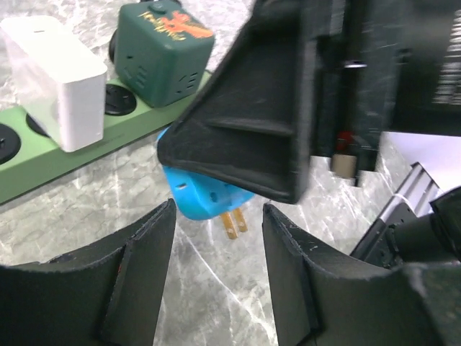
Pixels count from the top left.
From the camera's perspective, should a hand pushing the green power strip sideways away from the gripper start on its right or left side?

right

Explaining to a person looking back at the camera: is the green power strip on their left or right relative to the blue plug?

right

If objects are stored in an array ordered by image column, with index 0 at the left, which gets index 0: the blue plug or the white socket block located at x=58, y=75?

the white socket block

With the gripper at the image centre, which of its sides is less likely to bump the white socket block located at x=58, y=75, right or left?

right

